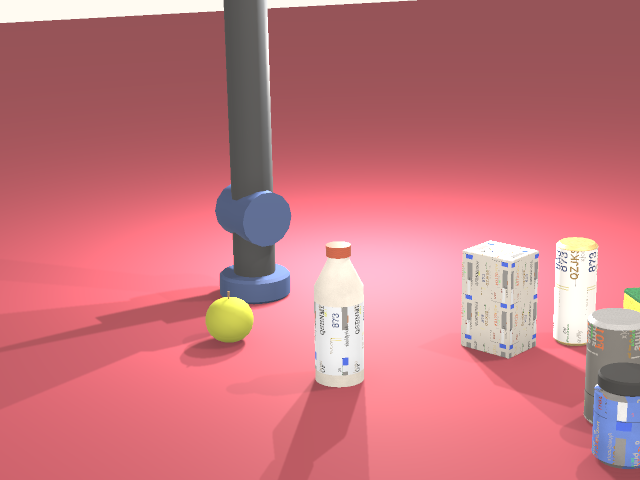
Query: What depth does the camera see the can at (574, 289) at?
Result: 1.65 meters.
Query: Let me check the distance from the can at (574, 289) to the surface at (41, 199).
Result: 1.21 meters.
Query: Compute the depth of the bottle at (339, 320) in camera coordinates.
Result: 1.53 meters.
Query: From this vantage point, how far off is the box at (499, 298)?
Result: 1.62 meters.
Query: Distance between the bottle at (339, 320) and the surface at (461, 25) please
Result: 3.92 meters.
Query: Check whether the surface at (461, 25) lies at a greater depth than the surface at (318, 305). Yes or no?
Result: Yes.
